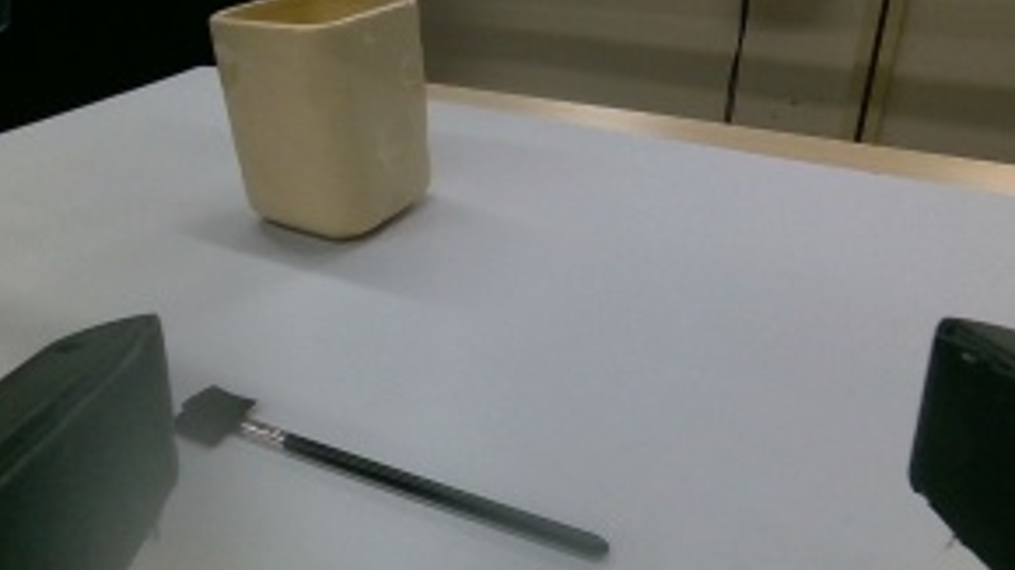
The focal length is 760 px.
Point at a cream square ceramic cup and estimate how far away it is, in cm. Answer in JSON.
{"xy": [320, 68], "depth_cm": 34.2}
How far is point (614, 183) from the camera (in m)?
0.434
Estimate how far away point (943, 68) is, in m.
1.304
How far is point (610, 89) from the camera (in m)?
1.618
